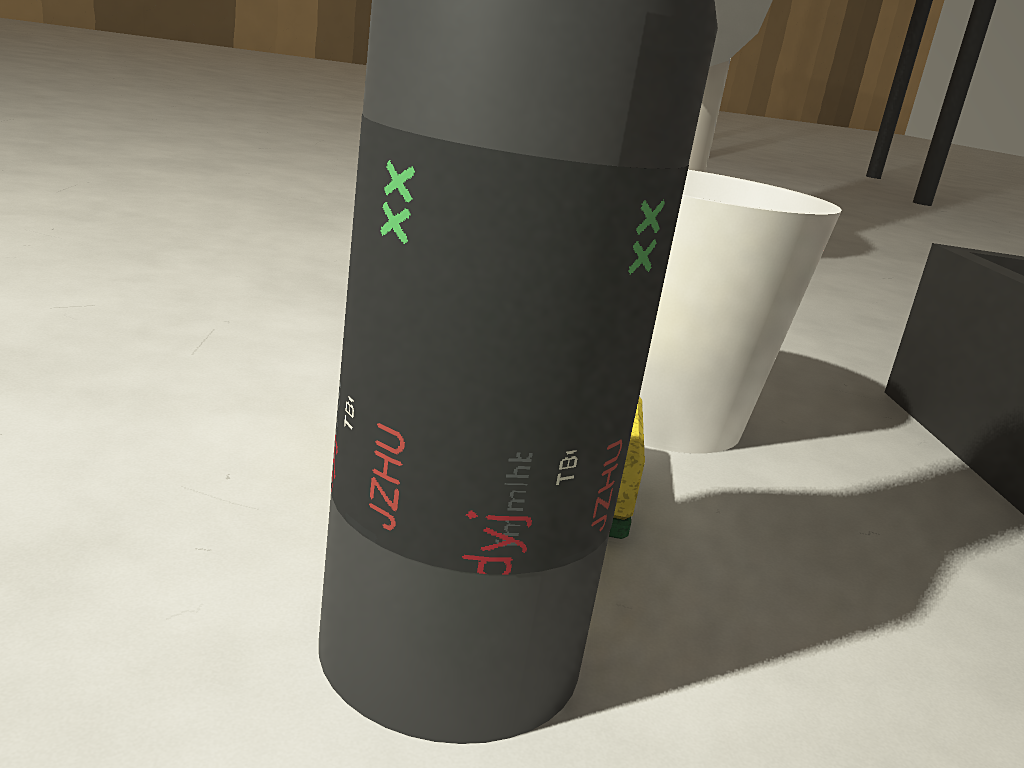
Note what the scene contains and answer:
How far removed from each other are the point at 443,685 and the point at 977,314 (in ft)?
0.972

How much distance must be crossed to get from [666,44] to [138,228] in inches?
17.87

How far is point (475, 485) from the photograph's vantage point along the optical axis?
0.154 meters

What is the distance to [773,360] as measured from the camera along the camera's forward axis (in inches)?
12.88

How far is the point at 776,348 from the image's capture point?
322mm

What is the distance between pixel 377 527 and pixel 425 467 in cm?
1.8

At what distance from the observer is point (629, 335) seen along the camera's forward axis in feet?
0.509

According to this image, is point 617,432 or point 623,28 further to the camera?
point 617,432

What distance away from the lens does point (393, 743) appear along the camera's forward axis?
0.173 m

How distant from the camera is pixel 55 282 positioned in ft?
1.322

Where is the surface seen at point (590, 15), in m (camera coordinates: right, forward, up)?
(0.011, 0.128, 0.054)

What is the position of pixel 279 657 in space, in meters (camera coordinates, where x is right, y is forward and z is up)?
(-0.051, 0.191, -0.059)

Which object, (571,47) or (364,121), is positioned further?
(364,121)

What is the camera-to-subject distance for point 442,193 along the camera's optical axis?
139 mm

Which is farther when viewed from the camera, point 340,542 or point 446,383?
point 340,542

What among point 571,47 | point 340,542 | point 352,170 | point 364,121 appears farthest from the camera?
point 352,170

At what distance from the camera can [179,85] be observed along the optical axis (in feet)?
4.511

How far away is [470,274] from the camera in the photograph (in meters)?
0.142

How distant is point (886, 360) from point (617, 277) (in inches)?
15.38

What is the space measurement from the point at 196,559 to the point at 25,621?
0.133 feet

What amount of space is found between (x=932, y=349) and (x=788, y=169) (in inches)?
50.97

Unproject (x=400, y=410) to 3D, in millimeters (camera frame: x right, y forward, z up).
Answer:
(-20, 154, -5)

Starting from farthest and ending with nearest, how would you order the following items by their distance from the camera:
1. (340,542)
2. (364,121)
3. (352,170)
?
(352,170)
(340,542)
(364,121)
